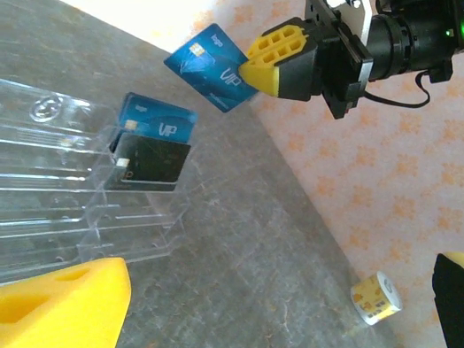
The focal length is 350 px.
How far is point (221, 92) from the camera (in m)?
0.311
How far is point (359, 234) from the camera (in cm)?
79.6
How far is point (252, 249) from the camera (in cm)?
50.5
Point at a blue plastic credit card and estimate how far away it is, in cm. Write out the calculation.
Position in the image: (207, 61)
Edges: (196, 89), (240, 50)
Size in the image = sqrt((240 - 196)^2 + (89 - 50)^2) = 59 px
Physical size ≈ 5.0 cm
Distance = focal length * physical size / size in the image = 350 * 5.0 / 59 = 29.7 cm
